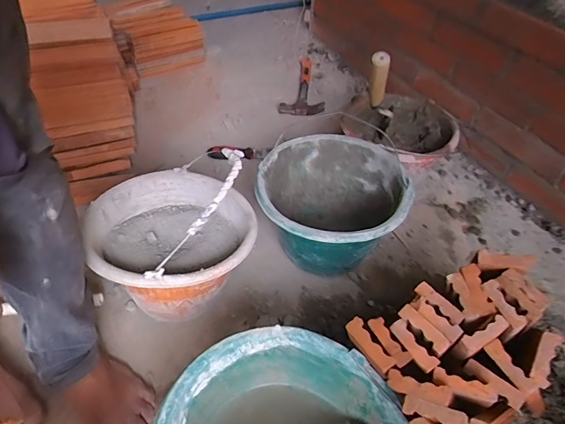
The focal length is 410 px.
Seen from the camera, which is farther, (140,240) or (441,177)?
(441,177)

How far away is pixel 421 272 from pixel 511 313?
1.023ft

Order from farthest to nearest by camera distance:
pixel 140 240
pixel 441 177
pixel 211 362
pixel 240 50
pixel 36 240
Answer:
pixel 240 50
pixel 441 177
pixel 140 240
pixel 211 362
pixel 36 240

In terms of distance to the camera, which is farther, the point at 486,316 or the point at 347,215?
the point at 347,215

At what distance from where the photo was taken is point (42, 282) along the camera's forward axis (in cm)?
46.0

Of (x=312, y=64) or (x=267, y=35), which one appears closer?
(x=312, y=64)

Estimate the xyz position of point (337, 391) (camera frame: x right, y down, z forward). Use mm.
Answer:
(71, 230, 520)

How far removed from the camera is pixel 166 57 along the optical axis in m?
1.315

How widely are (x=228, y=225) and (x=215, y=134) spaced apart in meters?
0.486

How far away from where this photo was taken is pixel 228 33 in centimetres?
158.5

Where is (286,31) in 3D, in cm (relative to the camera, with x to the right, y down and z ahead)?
(1.5, -71.3, 161.0)

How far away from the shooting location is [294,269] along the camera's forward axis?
789 millimetres

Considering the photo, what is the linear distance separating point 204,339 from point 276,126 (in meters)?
0.629

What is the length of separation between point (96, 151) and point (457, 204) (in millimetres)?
866

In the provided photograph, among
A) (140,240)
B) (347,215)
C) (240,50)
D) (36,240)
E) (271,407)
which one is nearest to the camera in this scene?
(36,240)

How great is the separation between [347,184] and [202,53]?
2.638ft

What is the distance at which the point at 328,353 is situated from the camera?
1.666 ft

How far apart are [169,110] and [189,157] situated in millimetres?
264

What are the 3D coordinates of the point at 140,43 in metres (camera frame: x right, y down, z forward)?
(-0.456, -0.540, 1.303)

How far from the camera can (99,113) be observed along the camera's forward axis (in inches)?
39.05

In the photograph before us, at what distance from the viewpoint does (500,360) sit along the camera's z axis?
0.478 meters

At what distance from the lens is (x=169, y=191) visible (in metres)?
0.727

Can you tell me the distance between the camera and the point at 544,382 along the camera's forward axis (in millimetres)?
463
